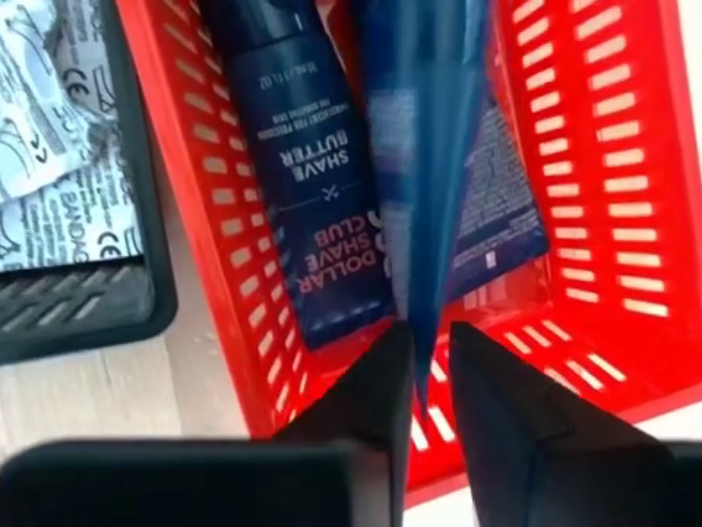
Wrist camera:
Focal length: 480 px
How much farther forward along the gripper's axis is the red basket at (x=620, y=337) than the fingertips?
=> ~2.7 cm.
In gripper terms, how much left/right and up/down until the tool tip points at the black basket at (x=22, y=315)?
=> 9.1 cm left, 0.8 cm up.
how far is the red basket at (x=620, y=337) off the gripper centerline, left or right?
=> 5.8 cm right.
